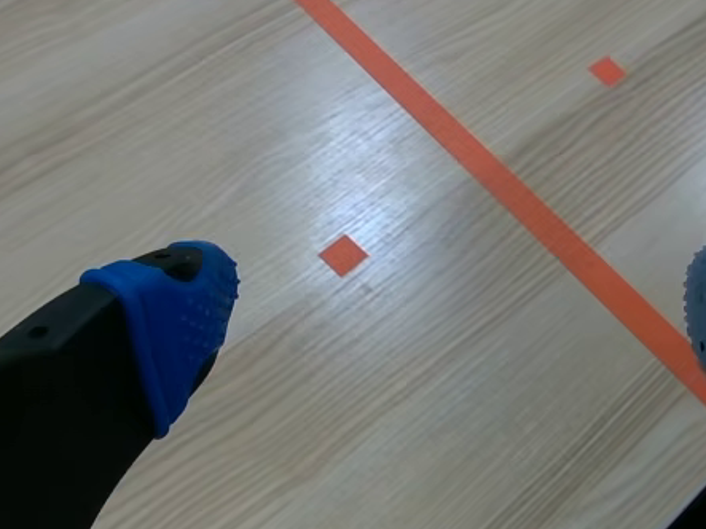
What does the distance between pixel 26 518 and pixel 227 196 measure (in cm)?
31.3

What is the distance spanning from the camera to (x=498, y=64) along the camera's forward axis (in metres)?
0.408

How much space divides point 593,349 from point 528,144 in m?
0.134

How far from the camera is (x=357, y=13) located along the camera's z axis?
0.435 m

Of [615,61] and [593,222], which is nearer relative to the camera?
[593,222]

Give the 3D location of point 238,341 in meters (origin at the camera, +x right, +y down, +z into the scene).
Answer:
(-0.060, 0.041, 0.341)

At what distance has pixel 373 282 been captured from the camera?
1.146 ft

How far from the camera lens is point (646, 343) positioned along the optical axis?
32.3cm

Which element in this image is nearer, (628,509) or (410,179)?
(628,509)

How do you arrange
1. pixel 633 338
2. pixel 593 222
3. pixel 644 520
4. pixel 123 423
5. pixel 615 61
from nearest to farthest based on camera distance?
pixel 123 423, pixel 644 520, pixel 633 338, pixel 593 222, pixel 615 61

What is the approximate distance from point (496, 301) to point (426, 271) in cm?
4.2

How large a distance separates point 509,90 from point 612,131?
71 millimetres

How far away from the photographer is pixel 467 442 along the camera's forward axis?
310 mm

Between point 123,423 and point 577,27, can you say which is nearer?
point 123,423

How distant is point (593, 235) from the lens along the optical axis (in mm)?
351

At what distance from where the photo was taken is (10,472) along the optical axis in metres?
0.074

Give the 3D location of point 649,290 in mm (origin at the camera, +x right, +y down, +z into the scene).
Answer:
(165, 15, 334)

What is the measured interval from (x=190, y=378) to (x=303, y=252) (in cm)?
25.6

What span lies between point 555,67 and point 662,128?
80 mm

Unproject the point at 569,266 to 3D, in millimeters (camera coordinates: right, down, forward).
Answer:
(122, 1, 344)

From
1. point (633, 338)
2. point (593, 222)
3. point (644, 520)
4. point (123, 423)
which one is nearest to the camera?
point (123, 423)

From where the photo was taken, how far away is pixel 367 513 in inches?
11.84

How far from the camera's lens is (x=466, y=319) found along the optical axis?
0.336m
